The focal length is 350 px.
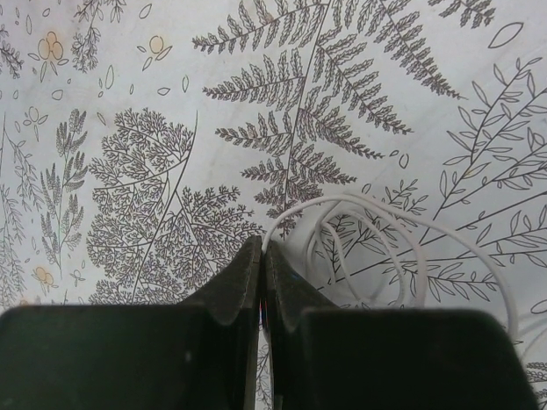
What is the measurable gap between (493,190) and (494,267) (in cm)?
2.7

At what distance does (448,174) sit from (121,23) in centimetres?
15.0

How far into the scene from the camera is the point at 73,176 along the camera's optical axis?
0.619 feet

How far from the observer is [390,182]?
0.415 ft

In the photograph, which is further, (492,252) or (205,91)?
(205,91)

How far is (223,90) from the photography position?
14.1 centimetres

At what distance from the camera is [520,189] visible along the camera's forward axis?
11.2 cm

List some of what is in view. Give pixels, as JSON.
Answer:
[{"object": "white cable", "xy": [343, 199]}]

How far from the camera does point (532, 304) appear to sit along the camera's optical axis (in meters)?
0.119

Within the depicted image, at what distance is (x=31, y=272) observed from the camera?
0.230m

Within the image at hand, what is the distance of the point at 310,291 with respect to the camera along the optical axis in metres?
0.088

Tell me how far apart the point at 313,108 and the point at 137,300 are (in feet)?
0.481

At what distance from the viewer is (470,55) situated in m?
0.107

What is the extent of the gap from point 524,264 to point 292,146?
0.299ft

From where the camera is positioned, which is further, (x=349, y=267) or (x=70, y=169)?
(x=70, y=169)

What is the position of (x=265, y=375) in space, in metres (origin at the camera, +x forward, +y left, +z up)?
(0.170, 0.004, -0.085)

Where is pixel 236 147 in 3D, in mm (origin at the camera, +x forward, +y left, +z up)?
(146, 16, 25)

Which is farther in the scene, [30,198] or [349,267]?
[30,198]
